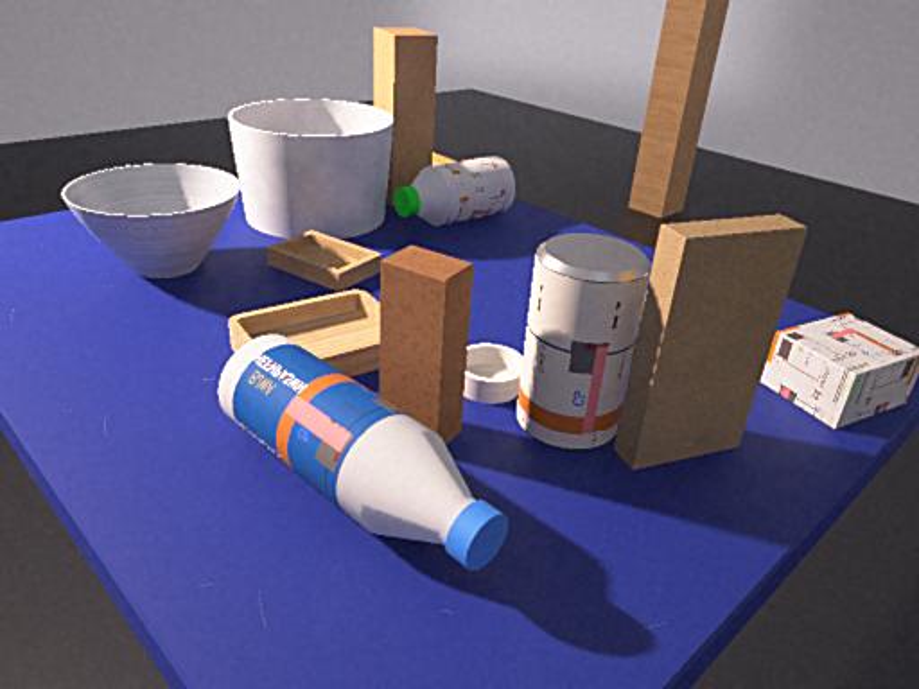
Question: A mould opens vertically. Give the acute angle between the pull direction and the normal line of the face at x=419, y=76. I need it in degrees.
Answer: about 90 deg

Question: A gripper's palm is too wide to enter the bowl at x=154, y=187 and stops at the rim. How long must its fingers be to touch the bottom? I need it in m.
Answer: about 0.07 m

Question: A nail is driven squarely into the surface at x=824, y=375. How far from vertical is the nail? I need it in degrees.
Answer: about 90 deg

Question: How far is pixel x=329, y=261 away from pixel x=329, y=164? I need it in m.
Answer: about 0.10 m

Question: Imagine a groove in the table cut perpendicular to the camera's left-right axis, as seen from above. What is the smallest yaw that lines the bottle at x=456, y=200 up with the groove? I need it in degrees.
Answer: about 49 deg

